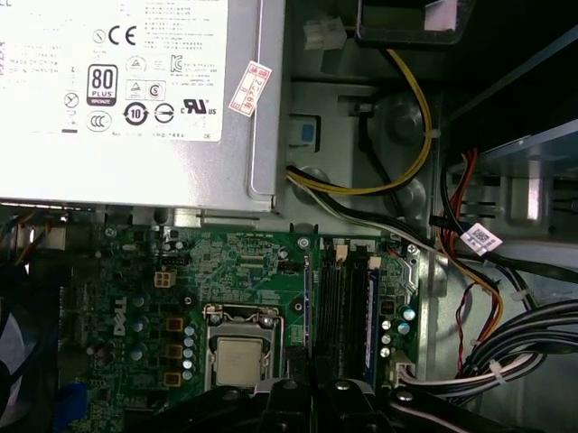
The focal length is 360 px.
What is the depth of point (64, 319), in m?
0.242
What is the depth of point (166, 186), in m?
0.101
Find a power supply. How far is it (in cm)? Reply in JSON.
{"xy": [256, 153], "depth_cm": 10.1}
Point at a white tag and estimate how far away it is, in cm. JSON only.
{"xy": [480, 240], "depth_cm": 16.2}
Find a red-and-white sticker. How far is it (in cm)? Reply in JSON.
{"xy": [251, 87], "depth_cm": 10.1}
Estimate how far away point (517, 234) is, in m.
0.245
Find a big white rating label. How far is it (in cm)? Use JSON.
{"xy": [107, 81], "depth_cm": 10.2}
